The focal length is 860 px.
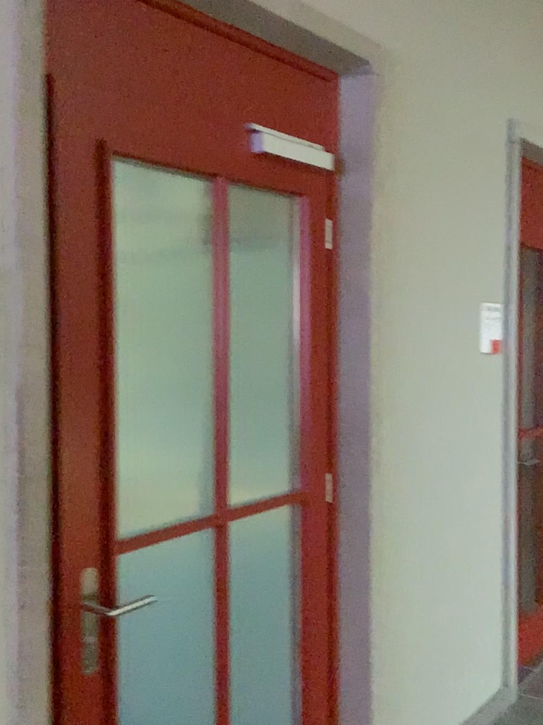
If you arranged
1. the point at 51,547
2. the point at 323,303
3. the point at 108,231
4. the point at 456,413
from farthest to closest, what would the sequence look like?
the point at 456,413, the point at 323,303, the point at 108,231, the point at 51,547

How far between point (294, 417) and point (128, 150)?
1142 millimetres

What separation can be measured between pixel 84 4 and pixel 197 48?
366mm

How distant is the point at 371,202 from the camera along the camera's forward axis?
268 cm

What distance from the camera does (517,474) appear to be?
13.1 feet

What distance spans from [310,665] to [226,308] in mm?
1257

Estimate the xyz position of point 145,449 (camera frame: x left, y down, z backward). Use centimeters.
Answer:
(31, 21, -209)

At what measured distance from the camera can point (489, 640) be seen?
11.7ft

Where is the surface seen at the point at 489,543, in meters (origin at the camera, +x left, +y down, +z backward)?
(-0.90, 0.74, -3.53)

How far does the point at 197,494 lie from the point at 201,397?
0.80ft

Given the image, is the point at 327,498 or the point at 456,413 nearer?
the point at 327,498

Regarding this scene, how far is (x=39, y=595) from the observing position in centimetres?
165

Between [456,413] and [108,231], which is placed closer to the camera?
[108,231]

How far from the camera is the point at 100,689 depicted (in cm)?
188

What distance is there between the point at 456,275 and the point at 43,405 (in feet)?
6.59

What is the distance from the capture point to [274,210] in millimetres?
2748

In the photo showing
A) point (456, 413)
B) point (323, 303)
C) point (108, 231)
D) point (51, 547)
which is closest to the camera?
point (51, 547)

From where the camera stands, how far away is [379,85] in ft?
8.84

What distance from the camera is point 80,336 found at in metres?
1.82

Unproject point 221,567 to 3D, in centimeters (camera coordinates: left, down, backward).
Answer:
(13, 53, -222)

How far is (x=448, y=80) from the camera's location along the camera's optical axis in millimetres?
3132

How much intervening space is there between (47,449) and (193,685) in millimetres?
855
